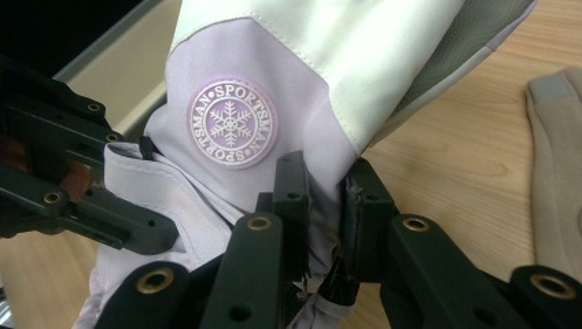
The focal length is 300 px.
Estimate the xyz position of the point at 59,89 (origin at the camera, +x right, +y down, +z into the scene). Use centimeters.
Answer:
(-11.6, -3.7, 14.8)

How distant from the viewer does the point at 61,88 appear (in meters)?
0.15

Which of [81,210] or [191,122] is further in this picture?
[81,210]

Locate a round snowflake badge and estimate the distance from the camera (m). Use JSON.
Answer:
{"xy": [231, 124], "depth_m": 0.088}

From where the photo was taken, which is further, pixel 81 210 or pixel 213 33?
pixel 81 210

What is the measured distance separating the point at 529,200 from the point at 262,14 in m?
0.21

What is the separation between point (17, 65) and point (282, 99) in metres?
0.14

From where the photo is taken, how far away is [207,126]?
0.09 m

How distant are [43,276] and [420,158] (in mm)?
373

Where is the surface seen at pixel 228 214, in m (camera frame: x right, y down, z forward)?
(-0.020, 0.016, 0.097)

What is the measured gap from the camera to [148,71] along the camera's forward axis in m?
0.40

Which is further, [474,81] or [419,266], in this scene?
[474,81]

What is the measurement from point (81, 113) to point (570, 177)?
29.3 cm

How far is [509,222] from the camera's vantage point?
192 mm

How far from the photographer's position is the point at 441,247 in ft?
0.20

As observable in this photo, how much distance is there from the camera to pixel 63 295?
0.28 meters

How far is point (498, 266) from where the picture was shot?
7.14 inches

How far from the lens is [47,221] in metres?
0.11
